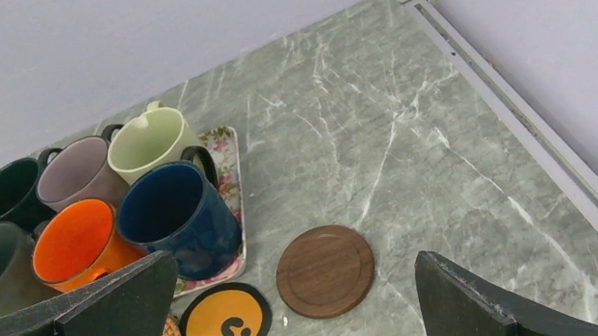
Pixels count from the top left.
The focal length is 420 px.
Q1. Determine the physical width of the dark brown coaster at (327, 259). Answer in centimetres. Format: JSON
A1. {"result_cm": 8.9}

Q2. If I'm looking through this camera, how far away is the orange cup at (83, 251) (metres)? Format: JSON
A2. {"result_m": 0.406}

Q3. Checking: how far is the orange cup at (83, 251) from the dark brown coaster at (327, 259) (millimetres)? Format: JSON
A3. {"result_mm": 240}

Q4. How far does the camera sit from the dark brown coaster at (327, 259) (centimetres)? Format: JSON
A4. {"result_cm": 37.9}

